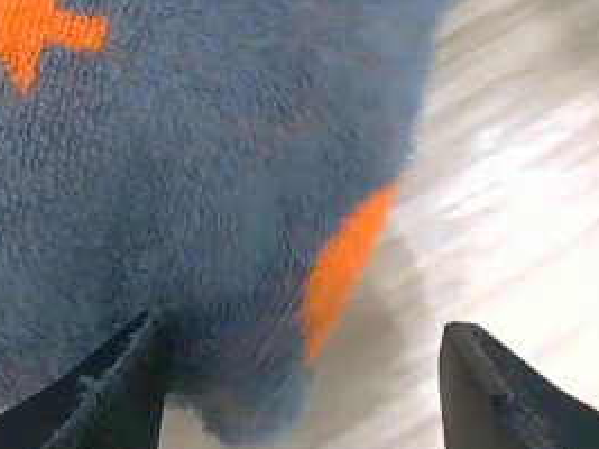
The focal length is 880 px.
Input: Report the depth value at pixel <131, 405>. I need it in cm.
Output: About 12.0 centimeters from the camera.
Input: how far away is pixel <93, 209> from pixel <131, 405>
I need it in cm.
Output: Around 3.5 centimeters.
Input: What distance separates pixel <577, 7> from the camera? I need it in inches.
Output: Around 6.5 inches.
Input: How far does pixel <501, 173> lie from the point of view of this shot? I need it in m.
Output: Looks like 0.166 meters.
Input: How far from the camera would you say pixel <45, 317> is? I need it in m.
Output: Approximately 0.142 meters.
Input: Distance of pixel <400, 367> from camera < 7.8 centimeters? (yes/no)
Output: No
